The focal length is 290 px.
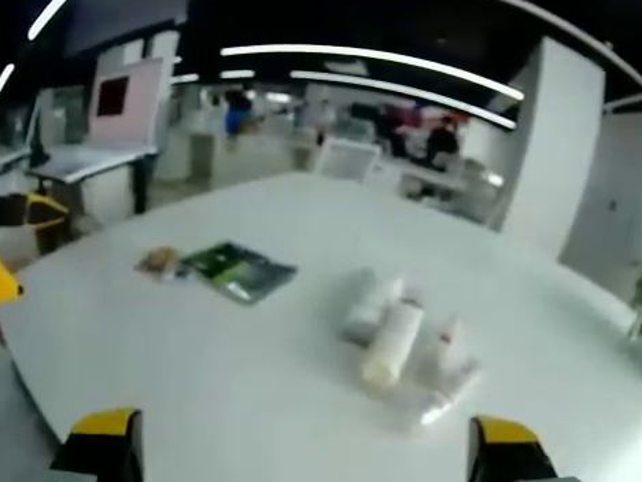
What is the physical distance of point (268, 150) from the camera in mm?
2675

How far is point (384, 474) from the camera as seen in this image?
172 mm

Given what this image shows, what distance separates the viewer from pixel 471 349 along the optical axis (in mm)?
338

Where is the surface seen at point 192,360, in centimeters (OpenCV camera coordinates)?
(-12.5, 11.4, 24.8)

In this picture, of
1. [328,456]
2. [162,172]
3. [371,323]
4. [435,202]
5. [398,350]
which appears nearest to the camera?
[328,456]

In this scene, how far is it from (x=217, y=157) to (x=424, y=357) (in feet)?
9.750

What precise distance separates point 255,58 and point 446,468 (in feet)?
15.116

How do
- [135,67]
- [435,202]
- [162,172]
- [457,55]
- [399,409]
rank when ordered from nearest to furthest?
[399,409], [135,67], [435,202], [162,172], [457,55]

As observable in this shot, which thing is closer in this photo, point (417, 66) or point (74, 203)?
point (74, 203)

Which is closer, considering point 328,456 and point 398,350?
point 328,456

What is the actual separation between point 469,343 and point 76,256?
0.641 metres

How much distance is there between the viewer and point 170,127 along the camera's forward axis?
10.279ft

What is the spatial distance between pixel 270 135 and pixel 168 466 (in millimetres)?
3080

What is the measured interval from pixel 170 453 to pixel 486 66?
535.7cm

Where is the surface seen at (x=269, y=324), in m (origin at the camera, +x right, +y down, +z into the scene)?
(-0.059, 0.096, 0.321)

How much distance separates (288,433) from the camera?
0.198m

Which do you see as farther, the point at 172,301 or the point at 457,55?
the point at 457,55

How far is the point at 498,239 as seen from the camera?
931 millimetres

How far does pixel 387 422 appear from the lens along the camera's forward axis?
22.2cm

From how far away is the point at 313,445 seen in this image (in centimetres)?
19.1

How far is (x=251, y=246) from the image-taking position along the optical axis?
1.638 feet

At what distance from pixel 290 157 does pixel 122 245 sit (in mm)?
2386

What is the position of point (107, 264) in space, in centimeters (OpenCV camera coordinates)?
(-33.3, 2.5, 36.8)
